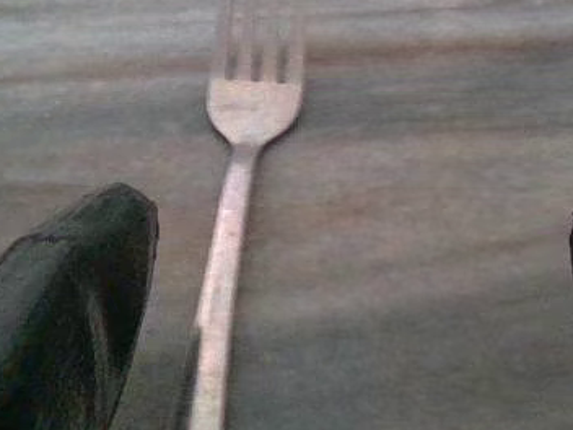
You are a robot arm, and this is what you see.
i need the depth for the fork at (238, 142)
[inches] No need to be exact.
6 inches

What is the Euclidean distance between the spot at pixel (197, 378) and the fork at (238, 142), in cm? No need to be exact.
6 centimeters

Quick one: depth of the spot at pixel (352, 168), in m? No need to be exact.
0.14 meters

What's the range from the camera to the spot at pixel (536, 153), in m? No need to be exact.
0.15 meters

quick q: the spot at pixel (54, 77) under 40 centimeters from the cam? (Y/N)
Y

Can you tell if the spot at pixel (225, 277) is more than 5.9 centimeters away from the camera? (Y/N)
Y

